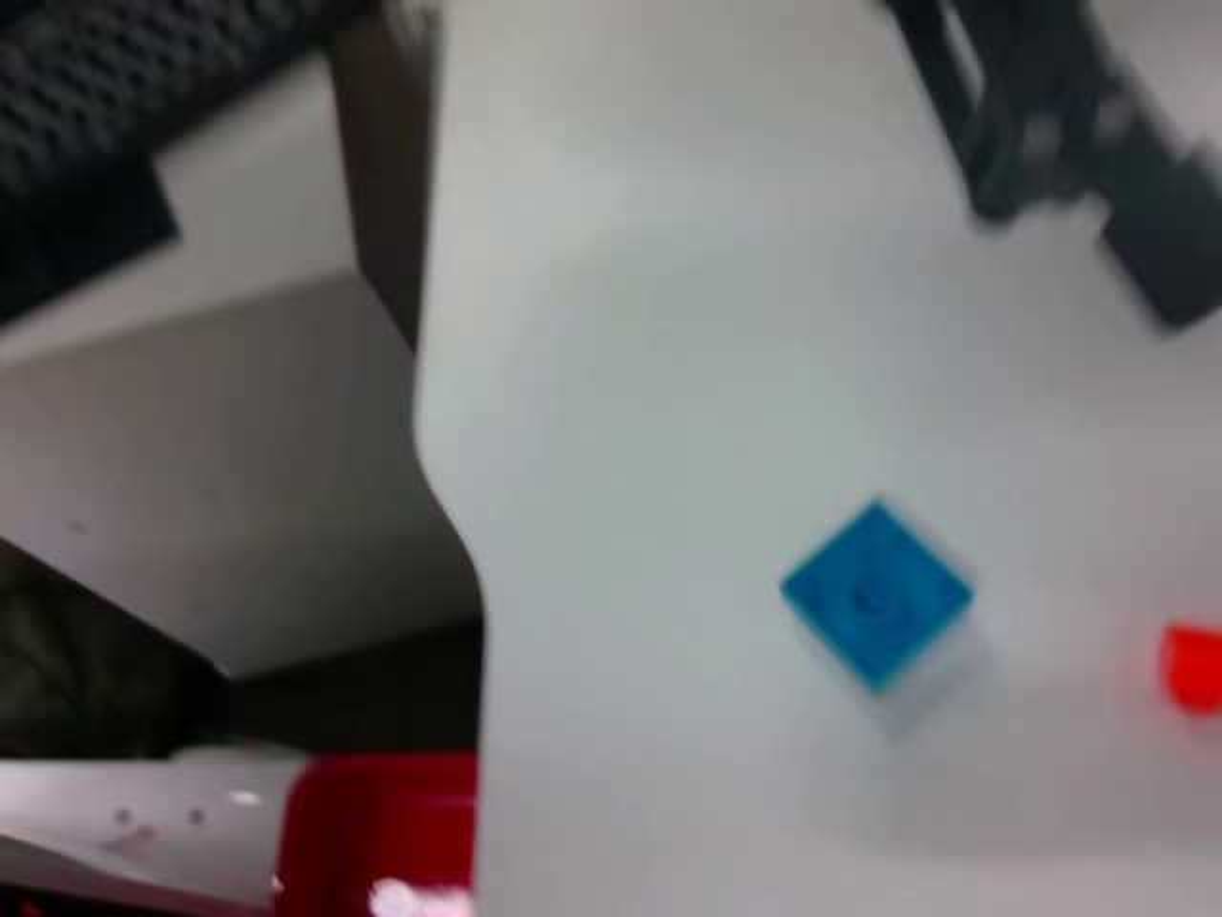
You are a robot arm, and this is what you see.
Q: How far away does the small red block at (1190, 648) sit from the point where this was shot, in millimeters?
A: That's 260 mm.
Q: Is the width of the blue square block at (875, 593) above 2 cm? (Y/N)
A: Y.
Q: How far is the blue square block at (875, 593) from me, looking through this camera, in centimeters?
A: Maybe 27.3 cm.
